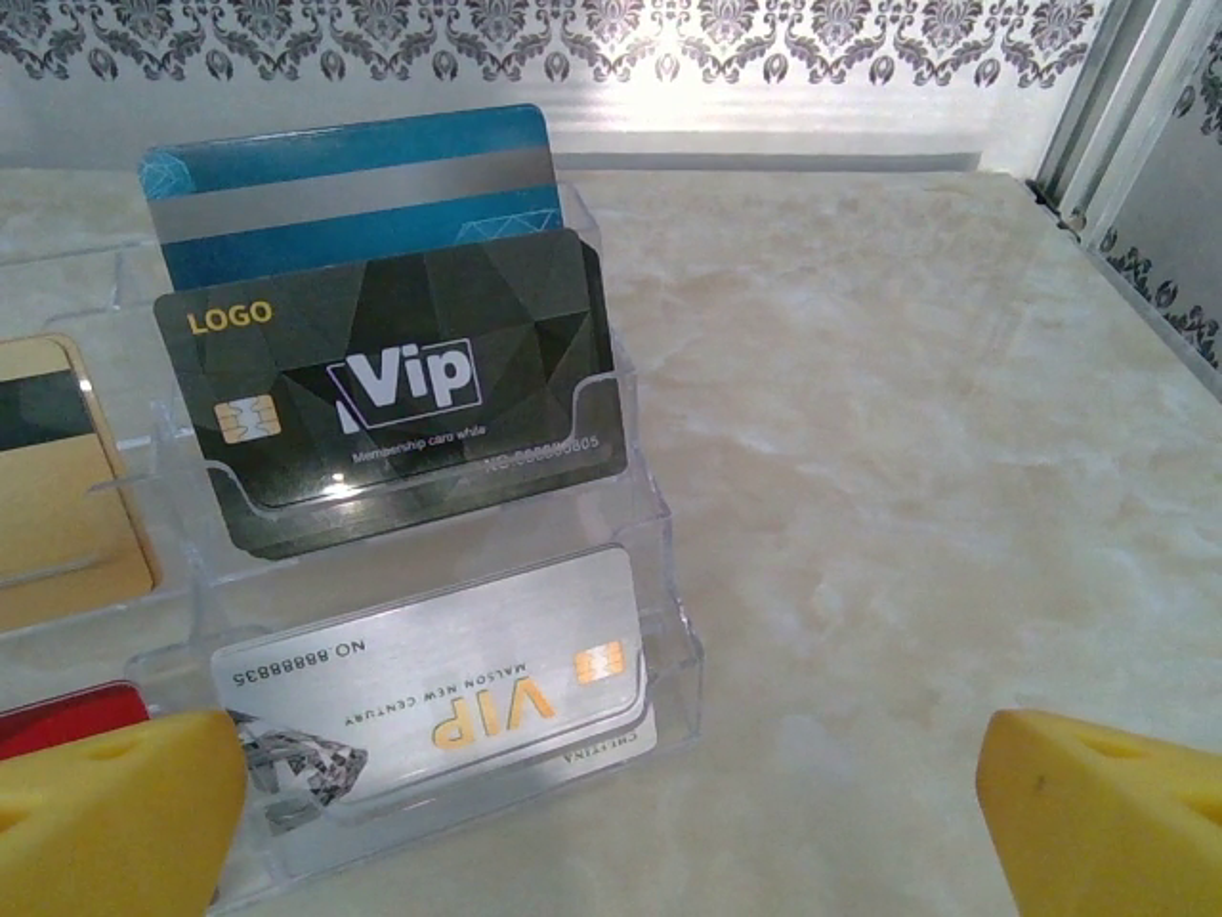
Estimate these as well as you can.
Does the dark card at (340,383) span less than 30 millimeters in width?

no

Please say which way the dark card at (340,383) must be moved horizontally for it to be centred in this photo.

right

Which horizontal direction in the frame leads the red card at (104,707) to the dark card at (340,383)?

right

